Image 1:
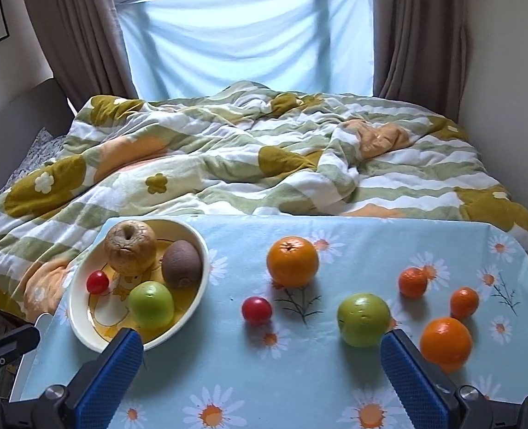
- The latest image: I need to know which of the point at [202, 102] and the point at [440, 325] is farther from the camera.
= point at [202, 102]
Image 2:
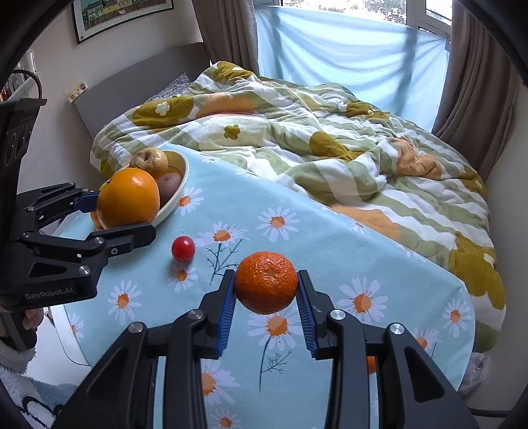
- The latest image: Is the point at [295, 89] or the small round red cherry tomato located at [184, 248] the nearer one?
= small round red cherry tomato located at [184, 248]
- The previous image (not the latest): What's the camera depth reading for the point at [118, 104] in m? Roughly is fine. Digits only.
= 0.97
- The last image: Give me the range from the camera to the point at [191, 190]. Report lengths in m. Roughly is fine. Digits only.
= 0.32
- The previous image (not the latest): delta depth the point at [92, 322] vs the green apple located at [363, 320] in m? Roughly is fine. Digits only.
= 0.06
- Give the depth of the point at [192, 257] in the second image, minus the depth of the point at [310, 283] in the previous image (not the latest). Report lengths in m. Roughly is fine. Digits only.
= -0.07
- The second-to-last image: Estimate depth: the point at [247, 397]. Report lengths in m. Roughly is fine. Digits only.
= 0.23
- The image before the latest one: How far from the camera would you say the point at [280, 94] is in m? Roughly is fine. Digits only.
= 1.20
